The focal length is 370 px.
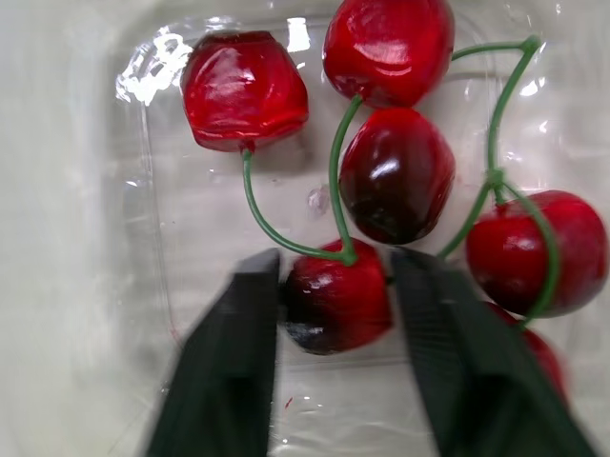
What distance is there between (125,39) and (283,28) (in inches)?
1.86

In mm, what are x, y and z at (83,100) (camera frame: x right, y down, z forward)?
(-66, -39, 110)

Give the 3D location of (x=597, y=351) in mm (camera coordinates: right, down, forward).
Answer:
(79, 33, 99)

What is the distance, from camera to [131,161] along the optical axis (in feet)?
0.37

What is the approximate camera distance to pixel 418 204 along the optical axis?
8.4 centimetres

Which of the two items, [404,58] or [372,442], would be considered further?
[372,442]

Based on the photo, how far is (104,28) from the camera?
10.8 cm

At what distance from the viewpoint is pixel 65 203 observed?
0.368 feet

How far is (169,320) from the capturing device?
0.12 metres

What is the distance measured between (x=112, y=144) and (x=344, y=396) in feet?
0.34

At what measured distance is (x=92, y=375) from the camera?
0.12 meters

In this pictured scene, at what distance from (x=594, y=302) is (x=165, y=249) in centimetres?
12.3

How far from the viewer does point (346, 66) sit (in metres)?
0.09

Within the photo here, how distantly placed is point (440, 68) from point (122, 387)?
13.0 cm

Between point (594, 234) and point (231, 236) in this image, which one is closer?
point (594, 234)

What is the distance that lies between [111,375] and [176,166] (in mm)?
70

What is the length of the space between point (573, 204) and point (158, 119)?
0.11 m

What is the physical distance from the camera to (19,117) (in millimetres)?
110

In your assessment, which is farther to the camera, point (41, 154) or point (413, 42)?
point (41, 154)

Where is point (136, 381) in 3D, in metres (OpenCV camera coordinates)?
(-0.053, 0.048, 0.117)

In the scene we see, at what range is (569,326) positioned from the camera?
10.1 centimetres
